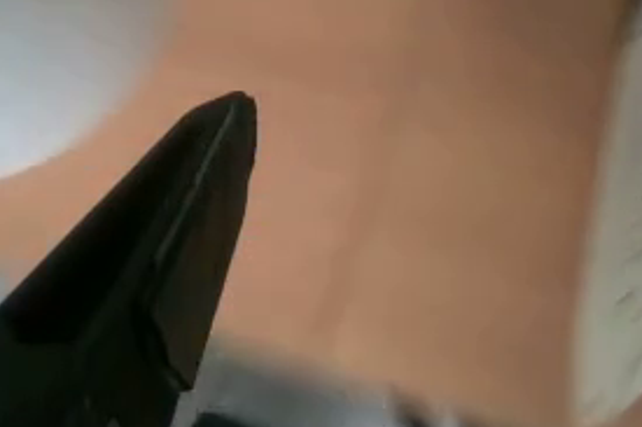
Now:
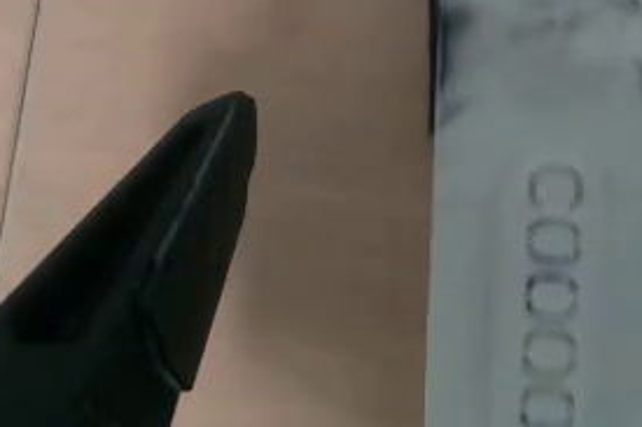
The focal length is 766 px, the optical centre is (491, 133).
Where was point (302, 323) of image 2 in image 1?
[513, 147]
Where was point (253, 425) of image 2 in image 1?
[481, 194]
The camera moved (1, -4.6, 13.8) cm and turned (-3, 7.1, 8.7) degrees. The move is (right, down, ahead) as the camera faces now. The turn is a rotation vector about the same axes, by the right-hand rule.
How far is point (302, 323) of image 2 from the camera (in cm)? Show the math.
In image 1: (513, 147)
Lens distortion: small
Without the rotation = (513, 147) rotated by (3, -7.1, -8.7) degrees = (417, 111)
Shift in y = 111 - 323 = -212 px
Pixels from centre = 111 - 133 = -22 px
Depth = (focal length * move down - pixels from centre * move ahead) / shift = (766 * (-4.6) - (-22) * 13.8) / (-212) = (-3523.6 - (-303.6)) / (-212) = -3220 / (-212) = 15.2 cm
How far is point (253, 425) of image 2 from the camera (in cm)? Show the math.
In image 1: (481, 194)
Lens distortion: small
Without the rotation = (481, 194) rotated by (3, -7.1, -8.7) degrees = (392, 162)
Shift in y = 162 - 425 = -263 px
Pixels from centre = 162 - 133 = 29 px
Depth = (focal length * move down - pixels from centre * move ahead) / shift = (766 * (-4.6) - 29 * 13.8) / (-263) = (-3523.6 - 400.2) / (-263) = -3923.8 / (-263) = 14.9 cm
